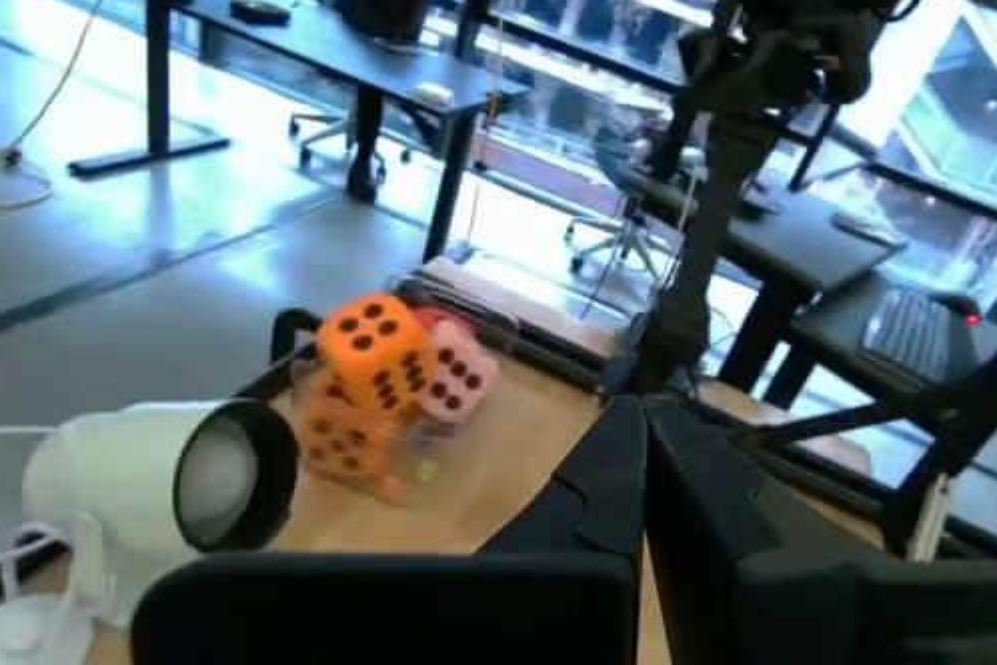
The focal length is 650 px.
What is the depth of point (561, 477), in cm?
7.4
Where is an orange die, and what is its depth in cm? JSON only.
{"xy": [373, 337], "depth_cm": 61.0}
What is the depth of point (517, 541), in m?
0.062
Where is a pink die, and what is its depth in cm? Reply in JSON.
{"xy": [467, 373], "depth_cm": 67.8}
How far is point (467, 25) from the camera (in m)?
3.095
